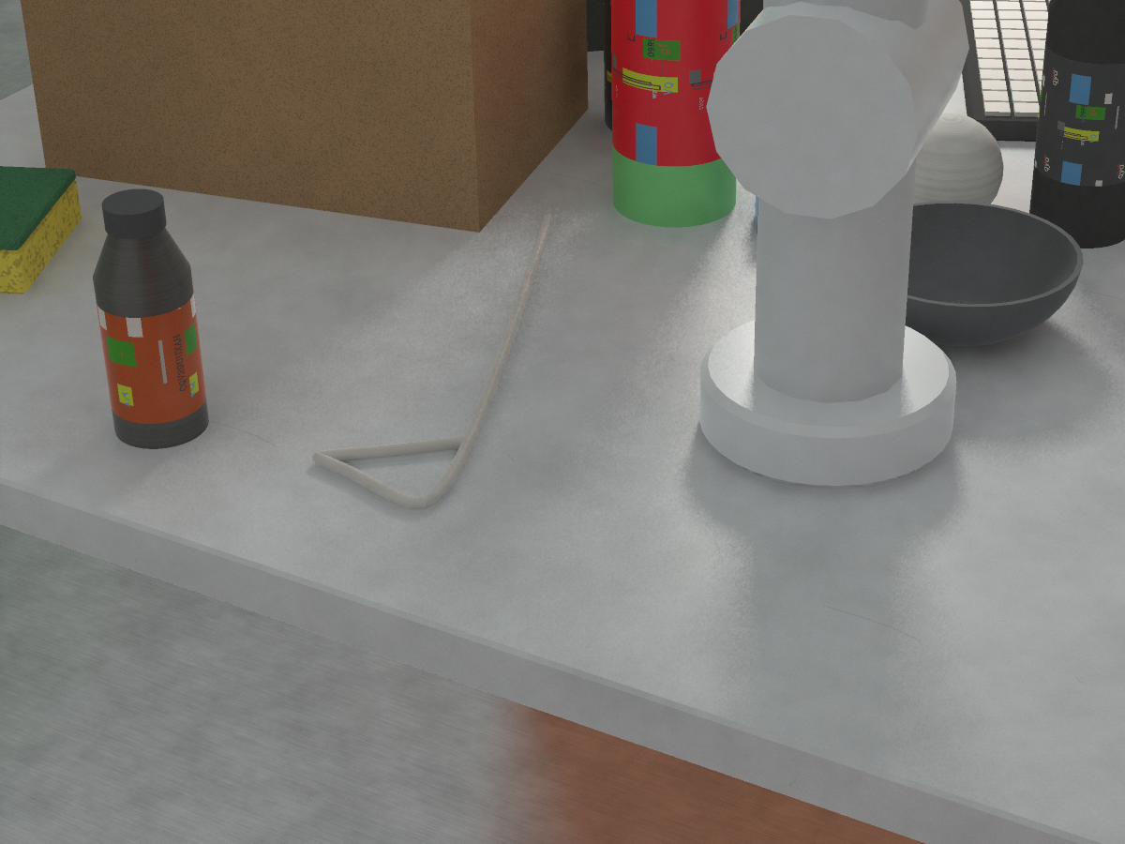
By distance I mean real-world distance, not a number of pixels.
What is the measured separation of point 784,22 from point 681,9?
0.298 m

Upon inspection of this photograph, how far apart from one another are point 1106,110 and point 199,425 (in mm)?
540

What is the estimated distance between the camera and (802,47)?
98.4cm

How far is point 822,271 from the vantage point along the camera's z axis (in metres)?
1.054

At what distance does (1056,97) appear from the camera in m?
1.273

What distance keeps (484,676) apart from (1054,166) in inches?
20.04

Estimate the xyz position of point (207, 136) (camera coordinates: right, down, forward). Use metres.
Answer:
(-0.220, -0.177, 1.375)

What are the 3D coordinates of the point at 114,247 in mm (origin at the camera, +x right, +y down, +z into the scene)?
(-219, -86, 1087)

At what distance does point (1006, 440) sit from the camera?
112.3 centimetres

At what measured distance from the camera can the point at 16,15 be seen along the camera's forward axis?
410.5cm

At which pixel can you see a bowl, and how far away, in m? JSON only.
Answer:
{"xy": [985, 272], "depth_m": 1.260}

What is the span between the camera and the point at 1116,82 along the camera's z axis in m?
1.254

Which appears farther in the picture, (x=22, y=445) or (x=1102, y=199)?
(x=1102, y=199)

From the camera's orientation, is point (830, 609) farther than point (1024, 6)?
No

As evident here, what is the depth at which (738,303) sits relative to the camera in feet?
4.122

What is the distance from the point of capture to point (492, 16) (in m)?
1.306

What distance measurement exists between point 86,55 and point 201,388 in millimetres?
337
